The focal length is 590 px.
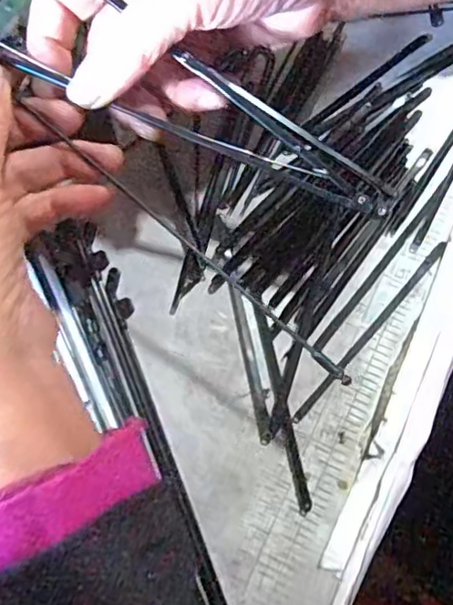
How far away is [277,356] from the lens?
0.265 m

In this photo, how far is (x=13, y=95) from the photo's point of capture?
0.221m

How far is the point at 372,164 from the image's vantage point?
10.35 inches

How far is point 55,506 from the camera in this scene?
18.3 cm

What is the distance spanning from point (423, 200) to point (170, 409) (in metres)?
0.144

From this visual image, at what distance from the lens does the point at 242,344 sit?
0.267m

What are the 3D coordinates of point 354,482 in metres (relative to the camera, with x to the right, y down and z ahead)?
(0.054, 0.072, 0.253)

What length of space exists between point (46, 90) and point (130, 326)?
106 mm

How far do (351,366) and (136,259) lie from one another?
0.355ft

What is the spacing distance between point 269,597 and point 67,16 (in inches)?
9.42

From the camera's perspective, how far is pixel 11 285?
0.626 feet

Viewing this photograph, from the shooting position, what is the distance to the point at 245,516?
261 millimetres

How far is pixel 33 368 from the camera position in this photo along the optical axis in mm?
196

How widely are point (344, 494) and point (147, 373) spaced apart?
0.319 feet

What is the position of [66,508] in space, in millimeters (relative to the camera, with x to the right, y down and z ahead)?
(-42, 55, 184)

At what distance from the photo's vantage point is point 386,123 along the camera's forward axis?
0.264 m

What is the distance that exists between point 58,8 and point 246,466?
7.79 inches

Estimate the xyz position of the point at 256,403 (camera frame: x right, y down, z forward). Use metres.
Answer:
(0.014, 0.042, 0.263)
